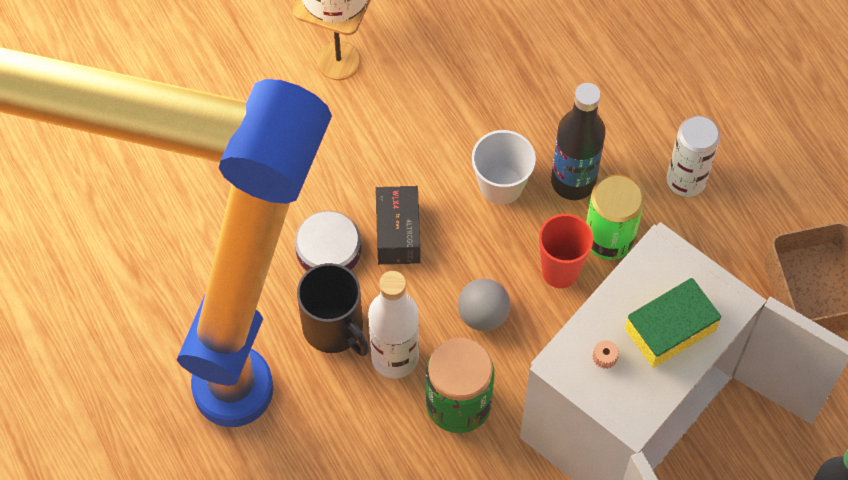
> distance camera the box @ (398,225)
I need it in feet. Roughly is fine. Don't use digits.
Eight feet.
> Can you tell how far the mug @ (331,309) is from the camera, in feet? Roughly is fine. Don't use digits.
Eight feet.
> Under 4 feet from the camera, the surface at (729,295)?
No.
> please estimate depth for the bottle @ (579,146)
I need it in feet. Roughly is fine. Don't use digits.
Eight feet.
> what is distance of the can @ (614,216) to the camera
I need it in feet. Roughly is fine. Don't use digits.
Eight feet.
